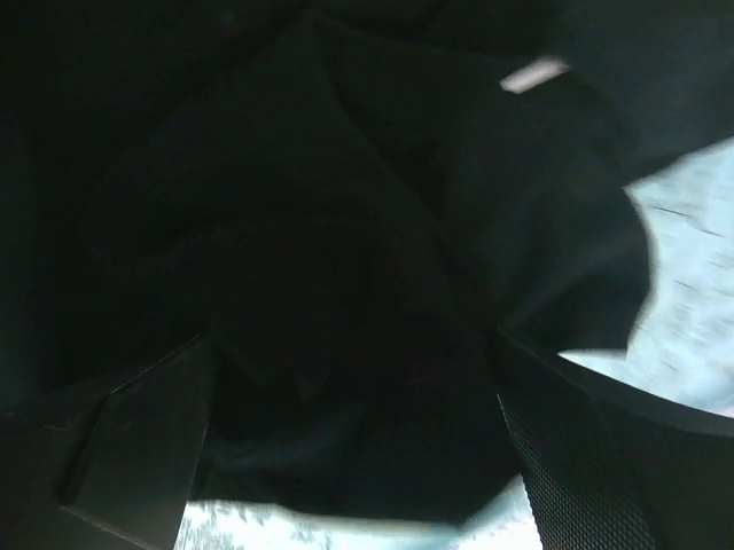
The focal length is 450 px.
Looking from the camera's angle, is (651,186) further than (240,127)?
Yes

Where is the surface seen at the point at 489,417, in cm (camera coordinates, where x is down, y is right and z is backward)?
(4.3, 4.1, -14.1)

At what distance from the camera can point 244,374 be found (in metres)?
0.14

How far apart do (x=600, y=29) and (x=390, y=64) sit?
0.07 m

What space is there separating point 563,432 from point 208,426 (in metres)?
0.10

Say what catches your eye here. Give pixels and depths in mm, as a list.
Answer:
- teal tray floor (688, 287): 226 mm

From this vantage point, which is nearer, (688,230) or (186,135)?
(186,135)

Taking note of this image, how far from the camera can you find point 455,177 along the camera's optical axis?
14.0 cm

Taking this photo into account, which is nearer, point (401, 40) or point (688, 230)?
point (401, 40)

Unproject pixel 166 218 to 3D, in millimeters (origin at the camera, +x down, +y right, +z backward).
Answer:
(-17, -54, -127)

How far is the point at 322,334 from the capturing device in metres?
0.14

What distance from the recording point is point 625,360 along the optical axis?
24.6 centimetres

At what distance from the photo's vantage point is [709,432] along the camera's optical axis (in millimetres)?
61

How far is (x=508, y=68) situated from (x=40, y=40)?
0.420 ft

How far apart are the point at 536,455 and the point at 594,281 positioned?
3.27 inches

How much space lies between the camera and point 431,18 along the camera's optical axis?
12.9cm

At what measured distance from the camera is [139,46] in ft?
0.38

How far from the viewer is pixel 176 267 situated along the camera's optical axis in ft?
0.42
